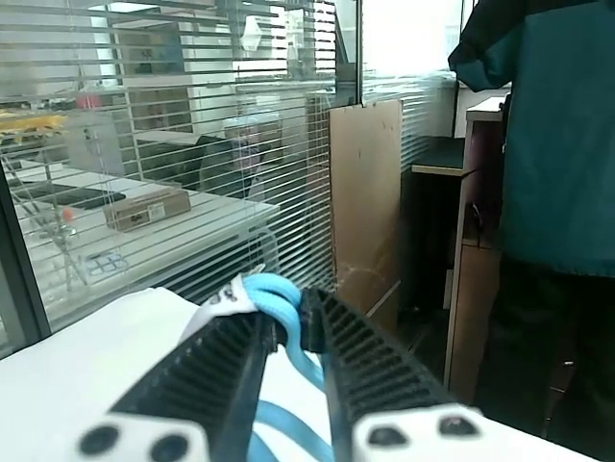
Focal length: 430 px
[request] Tell me if point (332, 129) is nearer to the camera than 1500 millimeters. Answer in JSON.
[reply] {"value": true}
[request] How far apart are point (99, 295) and point (482, 282) in real space, point to point in millimetres? Answer in JSON.
[reply] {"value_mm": 941}
[request] what depth is point (482, 282) at
Report lengths in millimetres. Answer in JSON.
[reply] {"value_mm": 1194}
